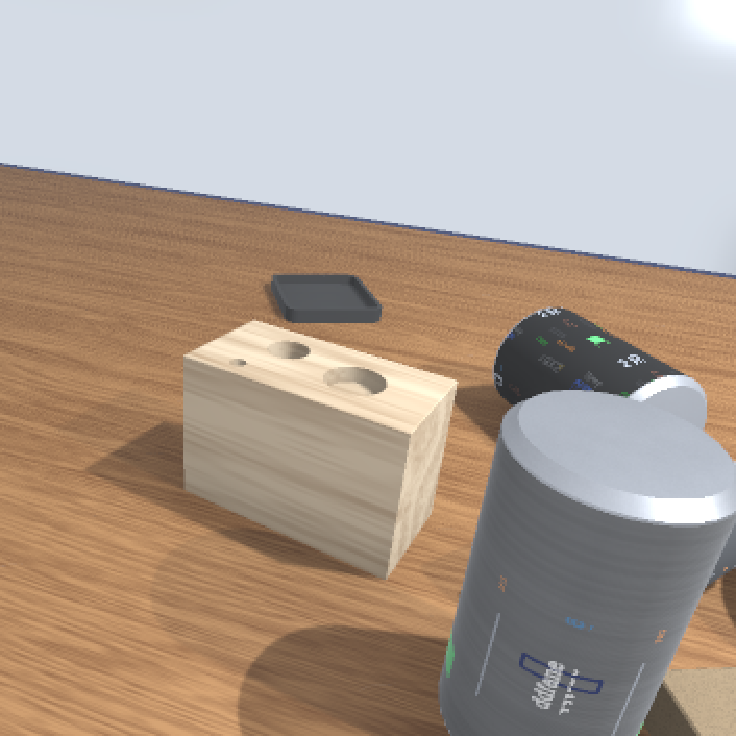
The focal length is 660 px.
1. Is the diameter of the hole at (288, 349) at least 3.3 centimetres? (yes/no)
No
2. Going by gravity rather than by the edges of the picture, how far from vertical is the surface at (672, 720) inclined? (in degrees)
1
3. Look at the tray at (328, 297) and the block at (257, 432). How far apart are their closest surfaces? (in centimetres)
19.6
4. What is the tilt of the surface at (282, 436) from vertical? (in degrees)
0
